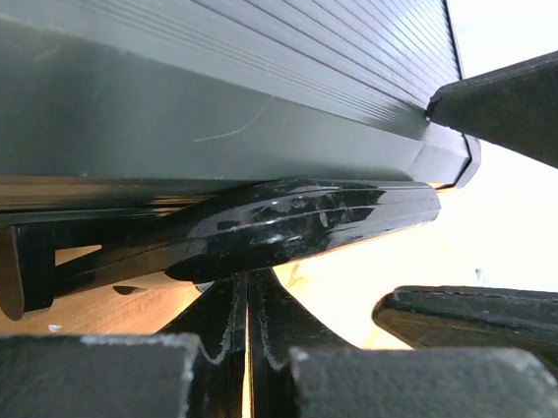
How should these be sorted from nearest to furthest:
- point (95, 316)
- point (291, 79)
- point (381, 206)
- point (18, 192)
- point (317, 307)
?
1. point (18, 192)
2. point (291, 79)
3. point (381, 206)
4. point (95, 316)
5. point (317, 307)

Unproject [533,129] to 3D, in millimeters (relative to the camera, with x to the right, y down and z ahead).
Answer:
(88, -28, 152)

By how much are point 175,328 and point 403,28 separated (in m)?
0.133

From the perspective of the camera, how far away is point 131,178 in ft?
0.177

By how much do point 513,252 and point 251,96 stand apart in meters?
0.787

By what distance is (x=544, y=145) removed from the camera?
0.155 m

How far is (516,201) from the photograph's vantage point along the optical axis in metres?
0.717

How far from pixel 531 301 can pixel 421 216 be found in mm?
50

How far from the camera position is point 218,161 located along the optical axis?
6.6 centimetres

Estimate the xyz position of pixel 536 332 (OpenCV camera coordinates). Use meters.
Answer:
(0.048, 0.023, 0.082)

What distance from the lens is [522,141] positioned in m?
0.157

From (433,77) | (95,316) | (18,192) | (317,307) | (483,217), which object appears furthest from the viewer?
(483,217)

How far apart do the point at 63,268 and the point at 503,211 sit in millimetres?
766

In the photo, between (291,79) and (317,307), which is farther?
(317,307)

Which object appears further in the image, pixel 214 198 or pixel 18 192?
pixel 214 198

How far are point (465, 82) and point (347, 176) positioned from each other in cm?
7.1

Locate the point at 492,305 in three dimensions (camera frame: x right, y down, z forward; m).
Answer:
(0.043, 0.020, 0.089)

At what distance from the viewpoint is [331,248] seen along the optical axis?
8.6 centimetres

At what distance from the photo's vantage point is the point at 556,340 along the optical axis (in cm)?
8.1

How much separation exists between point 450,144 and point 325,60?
0.377 ft

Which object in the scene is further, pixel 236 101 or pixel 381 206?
pixel 381 206

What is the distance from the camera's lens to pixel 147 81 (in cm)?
4.8

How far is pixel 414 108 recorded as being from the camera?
0.484 ft
